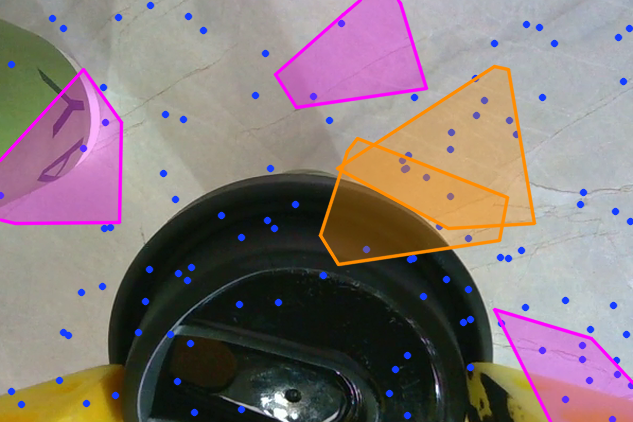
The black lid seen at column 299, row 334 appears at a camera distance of eight centimetres.
